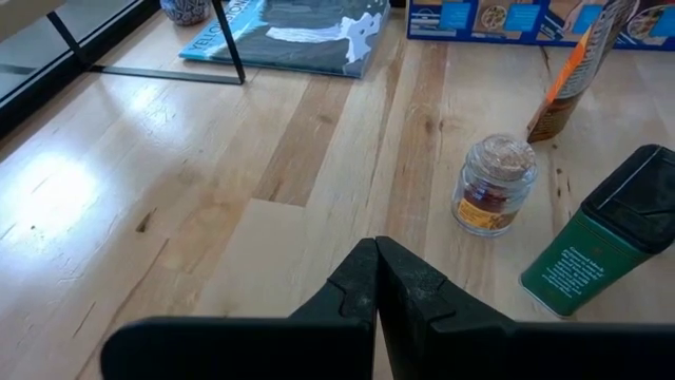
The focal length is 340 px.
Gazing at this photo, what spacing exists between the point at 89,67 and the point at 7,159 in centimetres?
14.9

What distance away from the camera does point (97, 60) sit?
409mm

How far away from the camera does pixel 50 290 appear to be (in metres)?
0.224

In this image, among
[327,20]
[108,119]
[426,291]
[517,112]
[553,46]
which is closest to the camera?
[426,291]

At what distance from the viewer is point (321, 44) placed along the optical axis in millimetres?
381

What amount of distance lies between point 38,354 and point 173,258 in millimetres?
88

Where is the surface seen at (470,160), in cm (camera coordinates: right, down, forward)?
(7.8, -1.9, 20.2)

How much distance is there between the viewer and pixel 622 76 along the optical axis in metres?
0.320

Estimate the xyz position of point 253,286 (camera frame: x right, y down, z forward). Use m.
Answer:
(-0.055, 0.059, 0.216)

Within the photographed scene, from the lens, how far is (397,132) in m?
0.295

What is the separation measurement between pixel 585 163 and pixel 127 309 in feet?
1.113

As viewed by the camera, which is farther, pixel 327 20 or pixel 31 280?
pixel 327 20

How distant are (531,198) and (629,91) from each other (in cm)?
17.1

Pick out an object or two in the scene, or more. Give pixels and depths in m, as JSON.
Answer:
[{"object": "tabletop", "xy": [190, 181], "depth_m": 0.276}]

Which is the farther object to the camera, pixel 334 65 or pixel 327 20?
pixel 327 20

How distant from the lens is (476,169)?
198 millimetres

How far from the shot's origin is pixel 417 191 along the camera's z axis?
0.254 meters

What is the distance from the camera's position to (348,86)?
341mm
